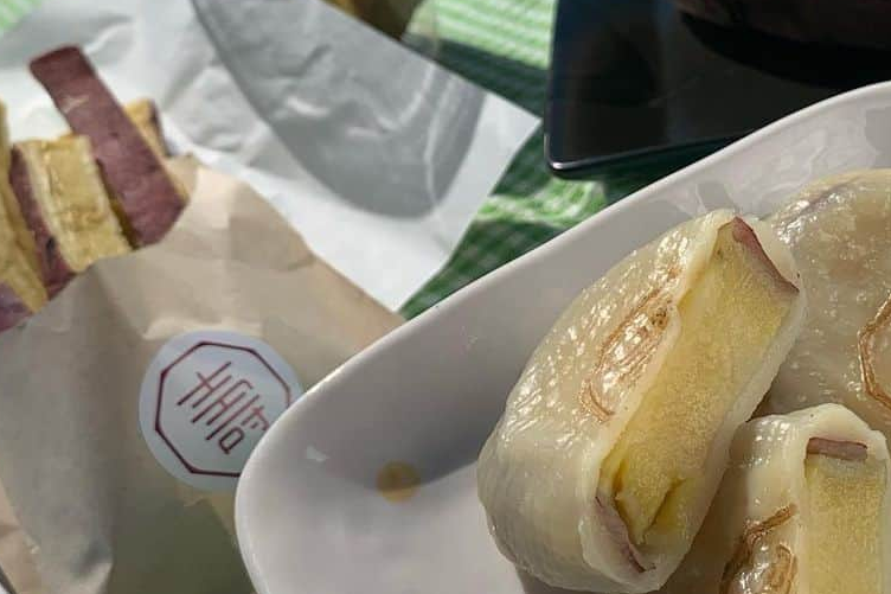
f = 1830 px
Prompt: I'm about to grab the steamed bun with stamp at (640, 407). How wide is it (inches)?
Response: Edge to edge, the steamed bun with stamp at (640, 407) spans 1.6 inches.

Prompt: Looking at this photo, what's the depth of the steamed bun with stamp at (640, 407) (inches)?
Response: In this image, the depth of the steamed bun with stamp at (640, 407) is roughly 12.6 inches.

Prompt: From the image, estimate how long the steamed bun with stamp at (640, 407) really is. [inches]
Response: Judging from the image, the steamed bun with stamp at (640, 407) is about 2.9 inches long.

